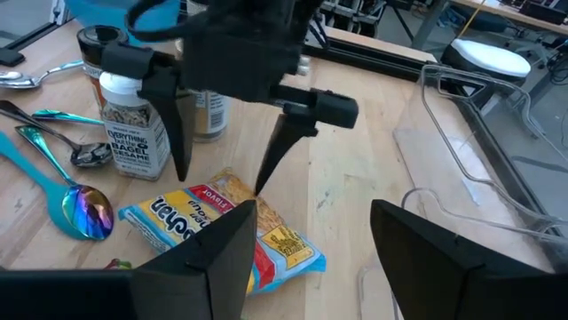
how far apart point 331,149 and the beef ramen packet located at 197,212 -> 21.6 cm or so.
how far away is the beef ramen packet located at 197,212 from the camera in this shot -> 23.8 cm.
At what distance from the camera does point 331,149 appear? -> I'd estimate 39.5 cm.
